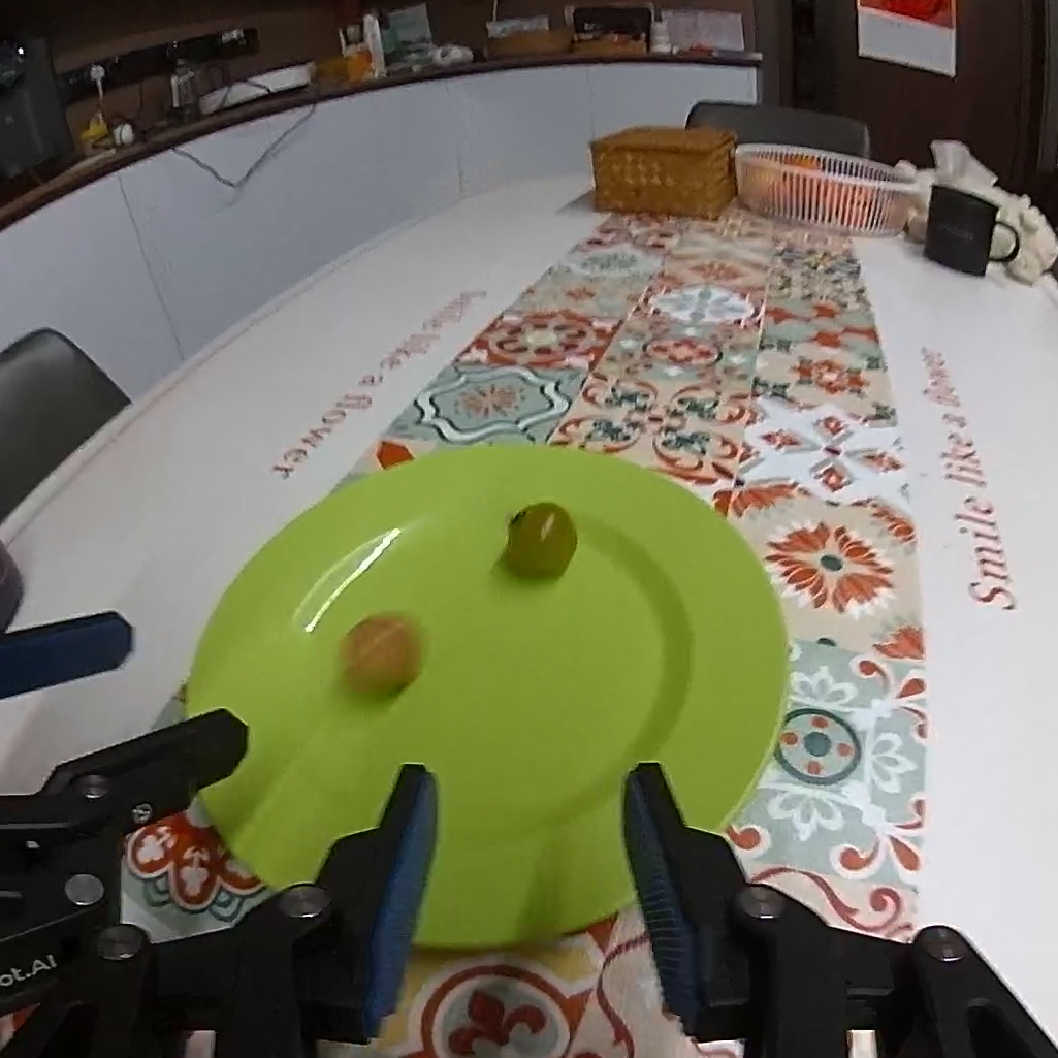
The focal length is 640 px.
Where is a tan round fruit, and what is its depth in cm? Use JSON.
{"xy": [379, 653], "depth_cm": 21.4}
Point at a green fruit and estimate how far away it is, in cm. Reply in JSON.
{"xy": [541, 541], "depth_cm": 24.1}
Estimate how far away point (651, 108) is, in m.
1.31
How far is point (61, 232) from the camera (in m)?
0.66
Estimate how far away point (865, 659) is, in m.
0.22
